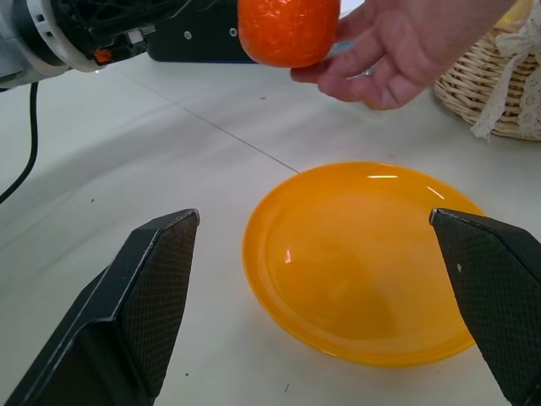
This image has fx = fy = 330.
(1) Would you say the surface at column 268, row 36 is behind the surface at column 159, row 369, depth-wise, from the camera's view? Yes or no?
Solution: yes
(2) Give me the range from the camera to the surface at column 142, row 362. Use a full sentence.
Solution: The camera is separated from the surface at column 142, row 362 by 64 millimeters.
(3) From this vantage point, how far off is the surface at column 265, row 203? Use a full sentence.
Solution: The camera's distance to the surface at column 265, row 203 comes out to 289 millimeters.
